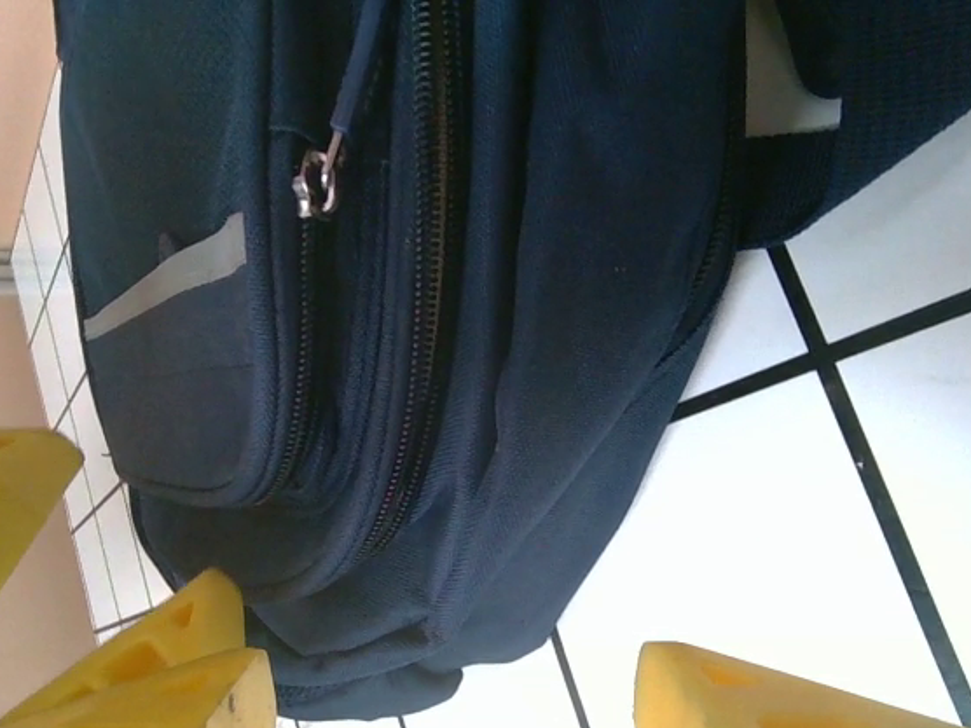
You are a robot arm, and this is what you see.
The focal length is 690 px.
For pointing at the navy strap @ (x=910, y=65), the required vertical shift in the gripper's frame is up.
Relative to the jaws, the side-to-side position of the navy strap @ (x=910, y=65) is 75 millimetres right.
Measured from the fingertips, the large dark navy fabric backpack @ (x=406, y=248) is 76 millimetres away.
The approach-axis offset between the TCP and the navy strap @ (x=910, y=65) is 59 millimetres.
